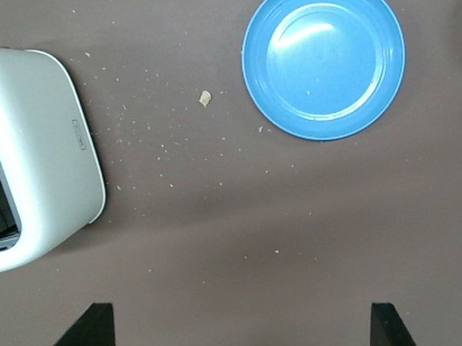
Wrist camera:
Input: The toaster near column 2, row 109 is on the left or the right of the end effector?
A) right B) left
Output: B
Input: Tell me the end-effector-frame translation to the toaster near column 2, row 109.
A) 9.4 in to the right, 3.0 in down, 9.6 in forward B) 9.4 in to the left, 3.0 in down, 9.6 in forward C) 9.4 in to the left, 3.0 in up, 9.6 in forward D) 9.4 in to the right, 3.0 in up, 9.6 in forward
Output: C
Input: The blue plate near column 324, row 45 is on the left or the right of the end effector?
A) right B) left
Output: A
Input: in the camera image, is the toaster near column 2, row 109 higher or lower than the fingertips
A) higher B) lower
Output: A
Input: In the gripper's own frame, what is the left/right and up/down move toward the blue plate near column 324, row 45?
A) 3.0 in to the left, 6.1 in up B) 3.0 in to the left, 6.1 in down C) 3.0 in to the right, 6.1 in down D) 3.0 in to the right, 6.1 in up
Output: D
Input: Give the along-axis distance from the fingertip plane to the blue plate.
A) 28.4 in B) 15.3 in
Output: B
